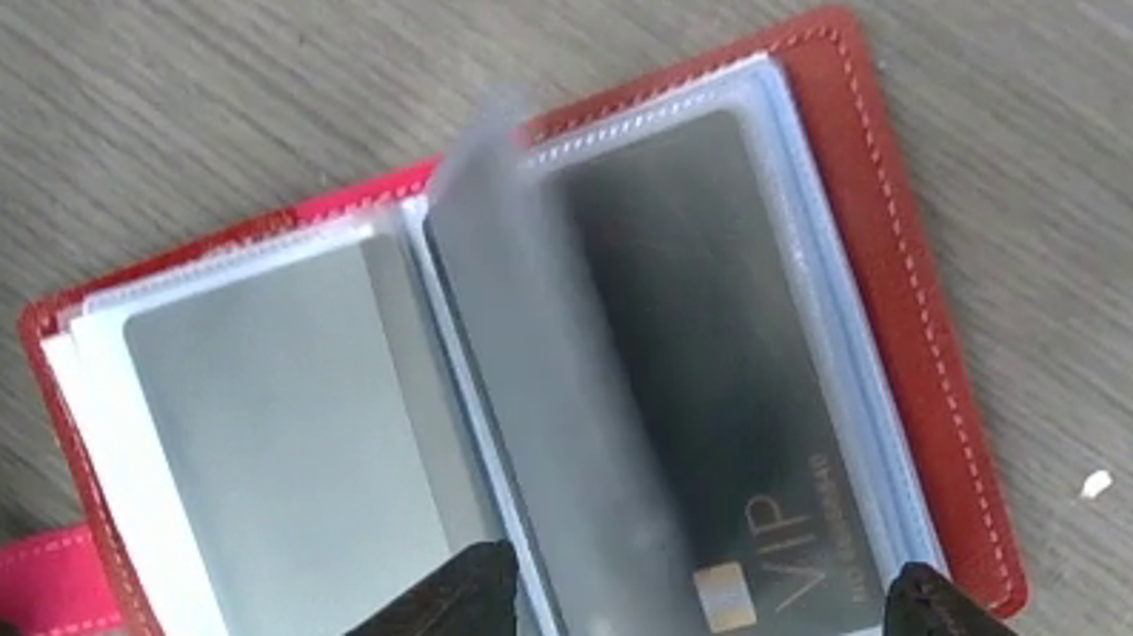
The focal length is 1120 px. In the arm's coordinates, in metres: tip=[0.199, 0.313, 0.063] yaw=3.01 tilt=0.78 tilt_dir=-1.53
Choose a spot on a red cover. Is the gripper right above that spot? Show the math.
Red cover: pixel (820, 49)
Where the gripper would land: (734, 532)
Gap right in the picture ≈ 0.012 m
Gap up in the picture ≈ 0.077 m
Picture right, in the arm's axes = (cos(yaw), sin(yaw)) = (cos(3.01), sin(3.01)) = (-0.991, 0.131)
Picture up, in the arm's axes = (-sin(yaw), cos(yaw)) = (-0.131, -0.991)
Move = gap right × picture right + gap up × picture up = 0.012 × (-0.991, 0.131) + 0.077 × (-0.131, -0.991) = (-0.022, -0.075) m
Goal = tip + move = (0.199, 0.313) + (-0.022, -0.075) = (0.177, 0.238) m
Distance to move = √((-0.022)² + (-0.075)²) = 0.078 m
Lined up (within 0.02 m)? 0.078 ≥ 0.02, so no
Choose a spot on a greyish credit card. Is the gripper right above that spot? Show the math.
Greyish credit card: pixel (669, 206)
Where the gripper would land: (734, 532)
Gap right in the picture ≈ -0.011 m
Gap up in the picture ≈ 0.053 m
Picture right, in the arm's axes = (cos(yaw), sin(yaw)) = (cos(3.01), sin(3.01)) = (-0.991, 0.131)
Picture up, in the arm's axes = (-sin(yaw), cos(yaw)) = (-0.131, -0.991)
Move = gap right × picture right + gap up × picture up = -0.011 × (-0.991, 0.131) + 0.053 × (-0.131, -0.991) = (0.004, -0.054) m
Goal = tip + move = (0.199, 0.313) + (0.004, -0.054) = (0.203, 0.259) m
Distance to move = √(0.004² + (-0.054)²) = 0.054 m
Lined up (within 0.02 m)? 0.054 ≥ 0.02, so no
